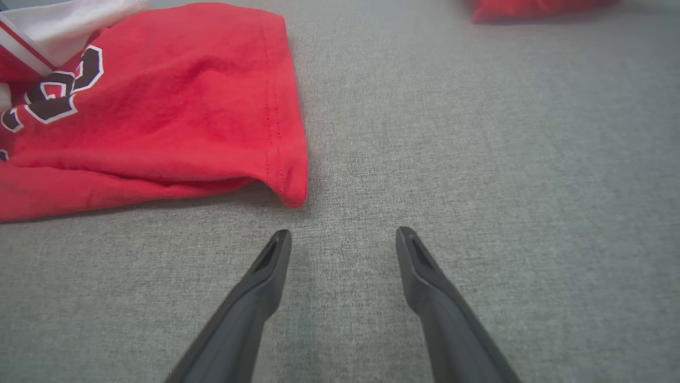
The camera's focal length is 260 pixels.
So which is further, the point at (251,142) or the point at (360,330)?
the point at (251,142)
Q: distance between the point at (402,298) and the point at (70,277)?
15.6 cm
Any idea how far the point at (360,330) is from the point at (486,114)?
11.8 cm
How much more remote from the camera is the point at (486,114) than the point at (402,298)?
3.5 cm
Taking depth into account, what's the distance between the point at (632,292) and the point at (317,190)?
12.2 cm
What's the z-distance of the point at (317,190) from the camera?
12.1 cm
